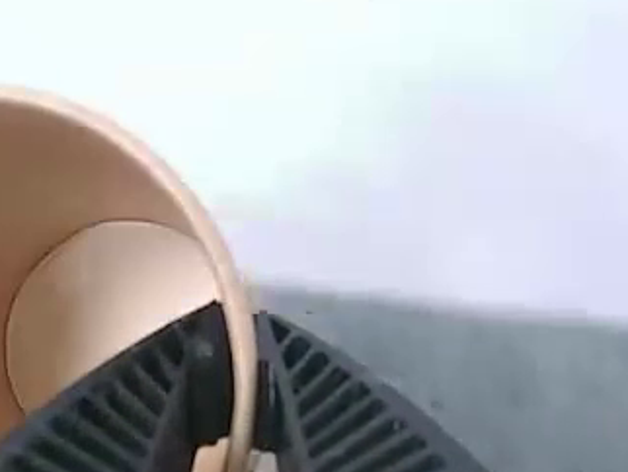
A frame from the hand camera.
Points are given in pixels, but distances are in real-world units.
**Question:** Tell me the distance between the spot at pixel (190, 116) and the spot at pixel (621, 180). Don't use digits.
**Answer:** nine inches

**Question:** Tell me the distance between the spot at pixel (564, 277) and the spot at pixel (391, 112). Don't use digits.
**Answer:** five inches

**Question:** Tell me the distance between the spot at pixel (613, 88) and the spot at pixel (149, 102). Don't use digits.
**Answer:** nine inches

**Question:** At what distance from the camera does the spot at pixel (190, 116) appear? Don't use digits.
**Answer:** seventeen inches

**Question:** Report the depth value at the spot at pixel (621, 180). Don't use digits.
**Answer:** seventeen inches

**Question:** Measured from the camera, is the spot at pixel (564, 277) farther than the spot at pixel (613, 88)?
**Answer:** yep

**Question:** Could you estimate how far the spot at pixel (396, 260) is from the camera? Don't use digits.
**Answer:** nineteen inches

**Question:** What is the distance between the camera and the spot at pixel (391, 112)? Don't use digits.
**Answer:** seventeen inches

